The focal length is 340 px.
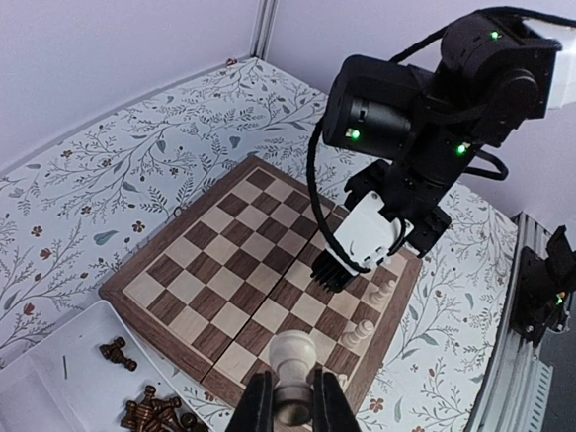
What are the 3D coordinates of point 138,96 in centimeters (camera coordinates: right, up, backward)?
(-28.7, 22.9, -57.8)

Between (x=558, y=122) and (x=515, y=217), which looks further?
(x=515, y=217)

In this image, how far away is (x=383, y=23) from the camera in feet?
1.915

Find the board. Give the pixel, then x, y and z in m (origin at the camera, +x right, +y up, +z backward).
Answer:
(225, 270), at (-0.067, -0.059, -0.358)

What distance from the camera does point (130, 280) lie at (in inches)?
12.76

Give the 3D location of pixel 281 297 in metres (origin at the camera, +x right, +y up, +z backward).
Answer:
(-0.007, -0.087, -0.354)

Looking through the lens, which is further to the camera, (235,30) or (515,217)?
(235,30)

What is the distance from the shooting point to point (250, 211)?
1.374ft

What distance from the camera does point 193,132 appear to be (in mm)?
525

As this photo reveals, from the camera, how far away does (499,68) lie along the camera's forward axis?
0.167 metres

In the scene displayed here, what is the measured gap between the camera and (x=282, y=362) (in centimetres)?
10.3

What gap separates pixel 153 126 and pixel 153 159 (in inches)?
3.30

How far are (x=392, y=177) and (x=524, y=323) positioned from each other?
364 millimetres

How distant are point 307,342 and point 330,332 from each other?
0.812ft

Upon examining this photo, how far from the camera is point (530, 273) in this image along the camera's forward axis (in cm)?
46.8

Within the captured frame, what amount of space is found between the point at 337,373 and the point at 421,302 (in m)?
0.172

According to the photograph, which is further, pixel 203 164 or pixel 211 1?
pixel 211 1

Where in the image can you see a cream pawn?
[292,364]

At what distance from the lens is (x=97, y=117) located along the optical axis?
51.2 centimetres
